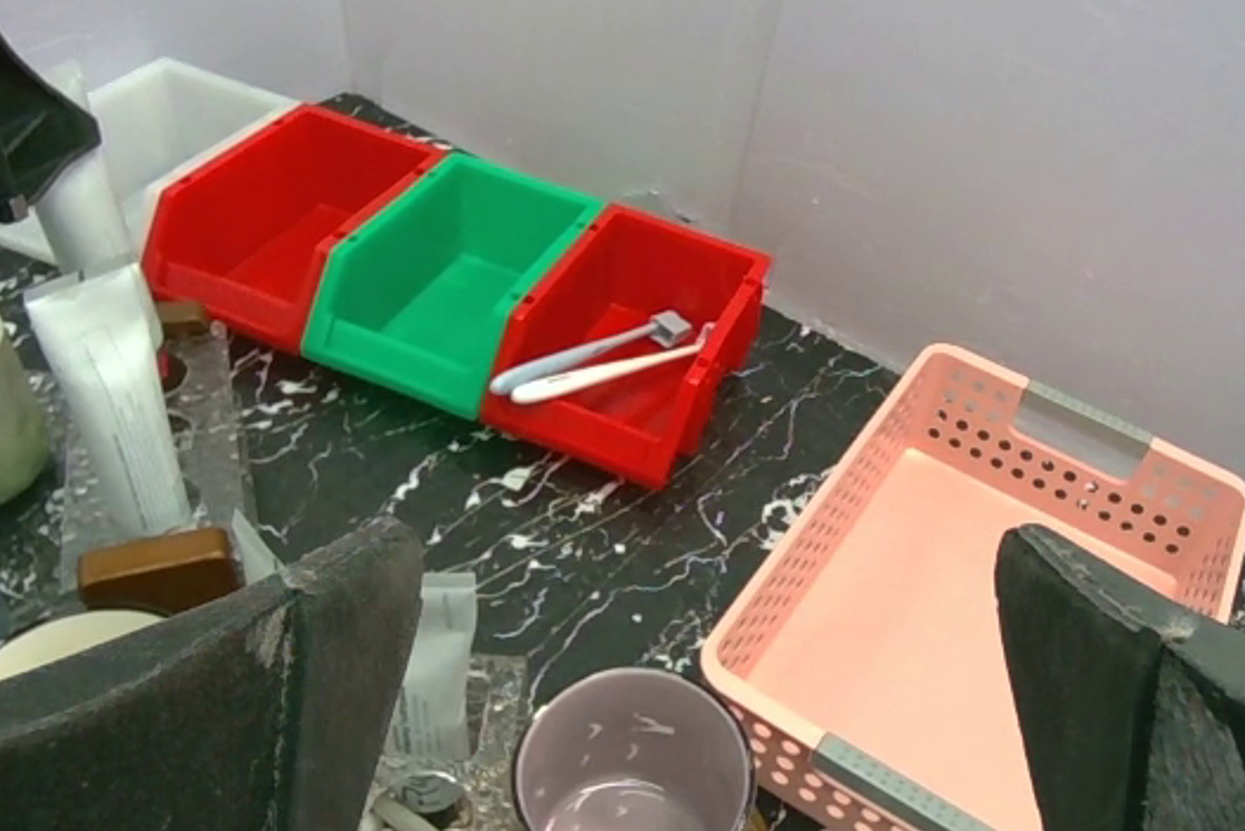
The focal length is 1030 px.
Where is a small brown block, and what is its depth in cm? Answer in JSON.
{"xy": [166, 574], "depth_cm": 44.4}
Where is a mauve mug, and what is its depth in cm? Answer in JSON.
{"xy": [633, 775], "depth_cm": 43.6}
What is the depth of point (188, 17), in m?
0.76
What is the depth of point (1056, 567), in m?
0.12
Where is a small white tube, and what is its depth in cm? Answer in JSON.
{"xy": [88, 325], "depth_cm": 41.4}
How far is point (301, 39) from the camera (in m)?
0.85
